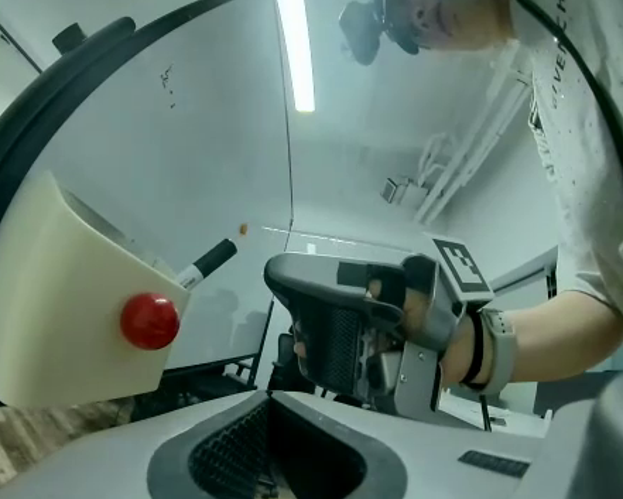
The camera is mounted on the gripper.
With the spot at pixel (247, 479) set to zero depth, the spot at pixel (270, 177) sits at 0.693 m.
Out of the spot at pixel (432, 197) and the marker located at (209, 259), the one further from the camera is the spot at pixel (432, 197).
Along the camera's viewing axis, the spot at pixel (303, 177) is 3.141 m out.
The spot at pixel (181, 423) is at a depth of 0.053 m.
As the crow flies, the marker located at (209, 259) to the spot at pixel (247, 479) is 0.149 m.
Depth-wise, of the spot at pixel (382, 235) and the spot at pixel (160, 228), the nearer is the spot at pixel (160, 228).
